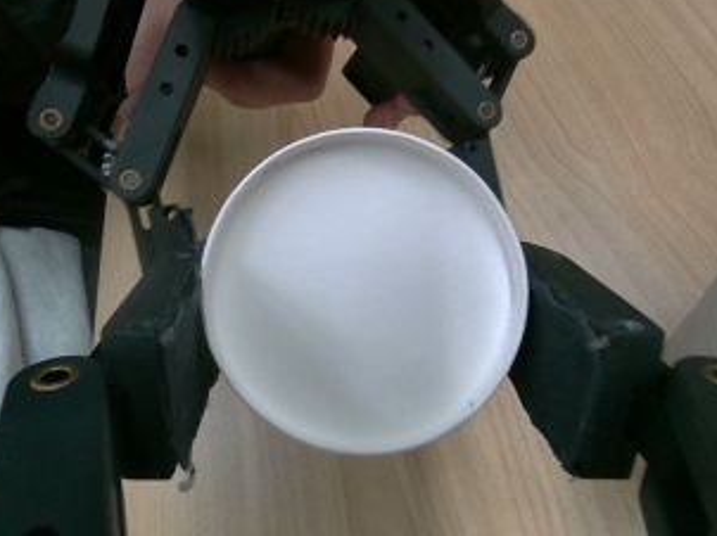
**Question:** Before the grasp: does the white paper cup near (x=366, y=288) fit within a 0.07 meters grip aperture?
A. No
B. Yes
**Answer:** B

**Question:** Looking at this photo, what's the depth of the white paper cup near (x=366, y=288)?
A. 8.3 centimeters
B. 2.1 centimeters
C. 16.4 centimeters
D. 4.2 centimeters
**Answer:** A

